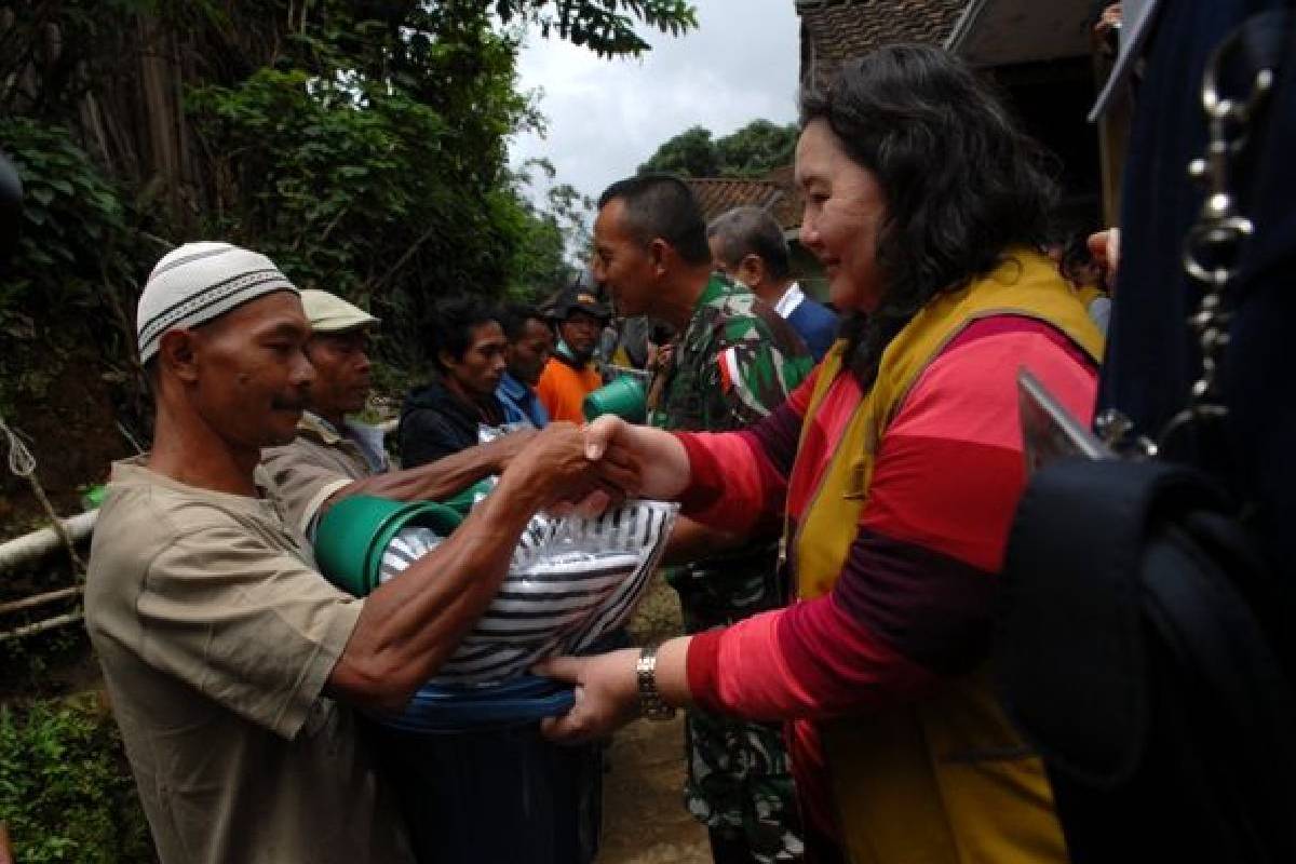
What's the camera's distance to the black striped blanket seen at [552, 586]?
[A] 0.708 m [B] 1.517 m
[B]
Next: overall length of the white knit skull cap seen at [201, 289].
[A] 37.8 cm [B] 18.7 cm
[B]
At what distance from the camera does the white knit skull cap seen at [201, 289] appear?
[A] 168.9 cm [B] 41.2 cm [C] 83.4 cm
[A]
